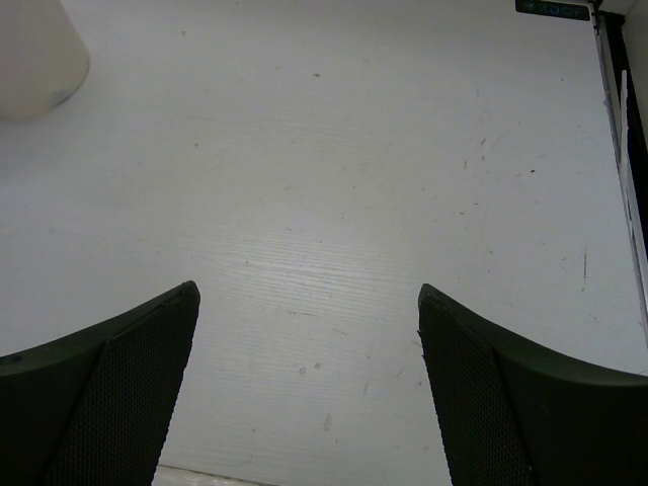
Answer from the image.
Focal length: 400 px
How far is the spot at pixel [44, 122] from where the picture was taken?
0.492 m

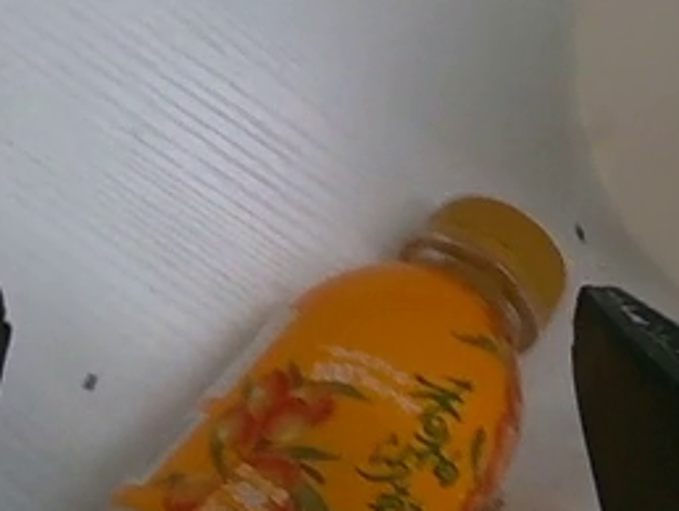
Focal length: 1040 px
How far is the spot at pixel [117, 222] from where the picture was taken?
0.263 m

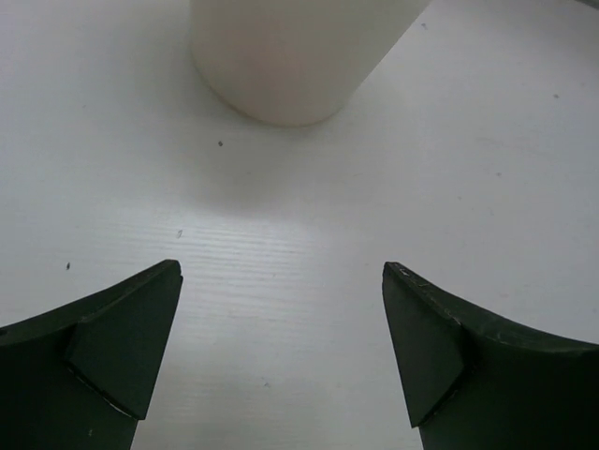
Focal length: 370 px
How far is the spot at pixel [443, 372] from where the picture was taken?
0.088 m

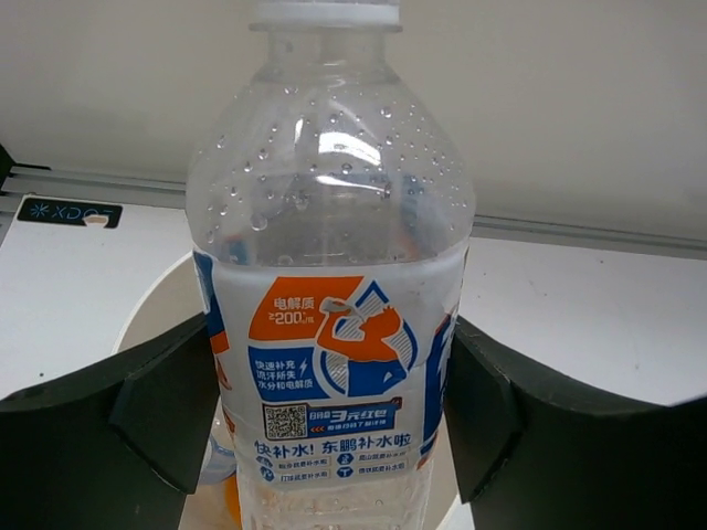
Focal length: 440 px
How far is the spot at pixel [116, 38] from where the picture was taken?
0.391 m

